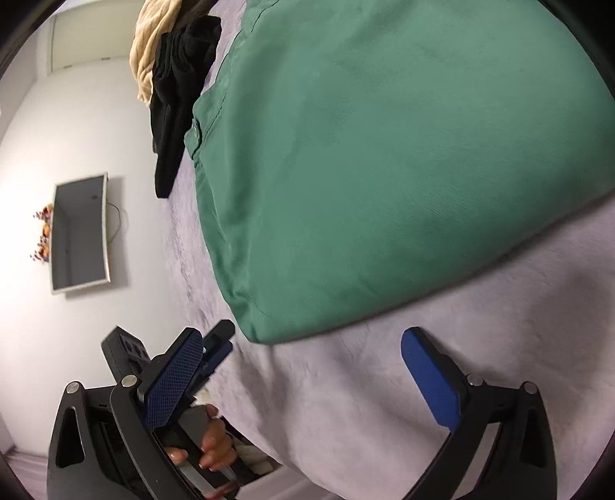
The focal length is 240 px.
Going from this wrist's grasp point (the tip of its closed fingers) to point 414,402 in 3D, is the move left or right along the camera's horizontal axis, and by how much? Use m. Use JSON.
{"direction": "right", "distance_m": 0.057}

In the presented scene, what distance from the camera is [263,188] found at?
0.160 metres

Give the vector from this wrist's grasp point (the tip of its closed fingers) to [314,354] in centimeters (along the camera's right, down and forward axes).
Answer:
(0.8, 2.9, 3.0)

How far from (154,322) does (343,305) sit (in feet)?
4.499

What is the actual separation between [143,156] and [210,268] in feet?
5.067

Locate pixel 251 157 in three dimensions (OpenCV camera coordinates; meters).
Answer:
(-0.038, -0.079, 0.164)

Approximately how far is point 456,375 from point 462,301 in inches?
1.16

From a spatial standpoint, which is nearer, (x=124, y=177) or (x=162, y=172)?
(x=162, y=172)

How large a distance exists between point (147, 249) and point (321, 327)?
1.415m

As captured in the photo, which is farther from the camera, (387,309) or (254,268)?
(254,268)

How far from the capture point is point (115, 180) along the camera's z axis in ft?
3.678

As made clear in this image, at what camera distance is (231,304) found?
0.748 ft

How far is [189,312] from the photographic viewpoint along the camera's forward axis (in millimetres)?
516

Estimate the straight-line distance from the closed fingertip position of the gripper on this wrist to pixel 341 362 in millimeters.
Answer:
37

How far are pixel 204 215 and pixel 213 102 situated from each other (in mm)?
133

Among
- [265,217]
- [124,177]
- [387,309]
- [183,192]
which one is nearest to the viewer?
[387,309]

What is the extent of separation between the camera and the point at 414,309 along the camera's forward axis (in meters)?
0.096

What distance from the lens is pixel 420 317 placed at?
0.094m

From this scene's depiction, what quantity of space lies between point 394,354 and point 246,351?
0.204m

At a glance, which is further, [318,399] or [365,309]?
[318,399]

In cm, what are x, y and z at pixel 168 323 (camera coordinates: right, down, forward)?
(-77.0, 35.0, 118.2)

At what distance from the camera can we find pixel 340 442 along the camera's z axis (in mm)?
144

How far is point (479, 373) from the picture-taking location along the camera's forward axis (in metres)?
0.071

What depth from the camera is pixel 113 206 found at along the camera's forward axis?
3.600 feet

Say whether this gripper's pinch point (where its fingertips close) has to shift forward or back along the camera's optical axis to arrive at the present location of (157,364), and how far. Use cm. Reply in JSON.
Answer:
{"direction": "back", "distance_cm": 5.2}

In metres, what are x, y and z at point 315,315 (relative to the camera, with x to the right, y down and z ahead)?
(0.008, 0.030, 0.135)

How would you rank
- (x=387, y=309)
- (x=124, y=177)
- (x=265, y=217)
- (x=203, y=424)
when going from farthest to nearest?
(x=124, y=177) → (x=203, y=424) → (x=265, y=217) → (x=387, y=309)
